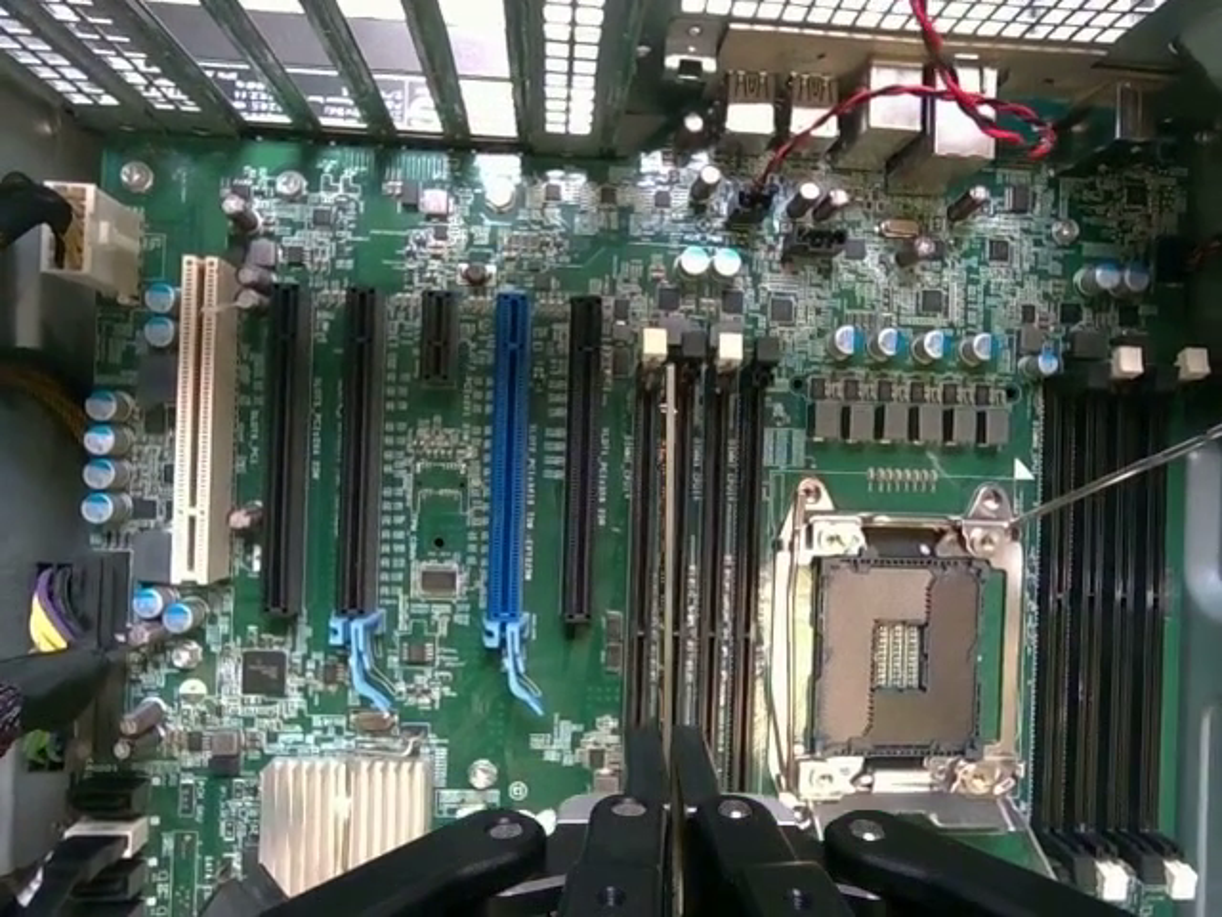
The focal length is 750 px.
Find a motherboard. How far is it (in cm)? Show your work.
Location: (503, 459)
Edges: (95, 525), (1038, 550)
Apparent size = √((1038 - 95)² + (550 - 525)²) = 943 px
True size ≈ 27.5 cm
Depth = focal length · true size / apparent size = 750 · 27.5 / 943 = 21.9 cm
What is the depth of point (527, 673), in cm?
21.7
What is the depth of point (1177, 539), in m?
0.232
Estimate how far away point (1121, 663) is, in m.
0.228
